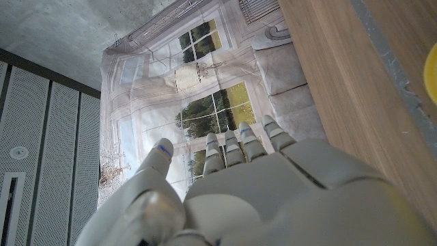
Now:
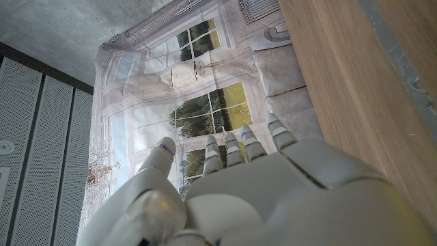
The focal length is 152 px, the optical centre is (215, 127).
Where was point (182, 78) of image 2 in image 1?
[186, 80]
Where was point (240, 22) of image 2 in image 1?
[240, 22]
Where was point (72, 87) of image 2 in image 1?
[77, 92]
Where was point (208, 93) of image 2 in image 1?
[212, 94]
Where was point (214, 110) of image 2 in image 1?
[218, 110]
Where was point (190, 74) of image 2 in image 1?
[194, 75]
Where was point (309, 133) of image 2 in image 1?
[311, 130]
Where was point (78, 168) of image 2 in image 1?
[88, 170]
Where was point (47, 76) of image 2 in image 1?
[54, 82]
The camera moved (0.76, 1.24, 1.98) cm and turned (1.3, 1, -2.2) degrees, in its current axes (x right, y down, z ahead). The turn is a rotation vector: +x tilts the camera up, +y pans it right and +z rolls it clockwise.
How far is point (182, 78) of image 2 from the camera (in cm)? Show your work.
Same point in image 1: (186, 80)
Lens distortion: small, but non-square pixels can throw off triangulation
Depth ≈ 60.4 cm
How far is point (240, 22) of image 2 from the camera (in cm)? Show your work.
Same point in image 1: (240, 22)
Lens distortion: small, but non-square pixels can throw off triangulation
Depth ≈ 60.8 cm
